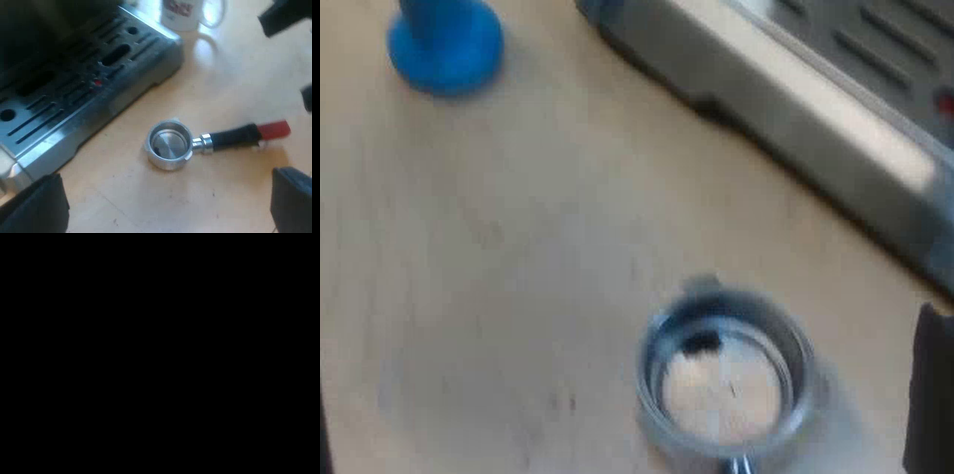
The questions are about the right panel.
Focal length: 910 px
Operator: Which is nearer to the camera, would you say: the slotted metal drip tray seen at (838, 33) or the spot at (447, 108)?
Robot: the slotted metal drip tray seen at (838, 33)
Operator: depth of the spot at (640, 237)
(Unit: centimetres)
Robot: around 36.8 cm
Operator: how far away is the spot at (442, 203) from the camera in this shot
(Unit: centimetres)
Robot: around 37.5 cm
Operator: Estimate how far from the lens the spot at (700, 39) is. (Unit: centimetres)
Robot: around 35.4 cm
Operator: Range to the spot at (847, 39)? (Unit: centimetres)
Robot: around 34.1 cm
Operator: Length of the straight line joining the slotted metal drip tray seen at (838, 33) and the spot at (538, 72)? (Unit: centimetres)
Robot: around 13.6 cm
Operator: Tell me the distance from the camera to the spot at (538, 72). (Unit: centimetres)
Robot: around 40.6 cm
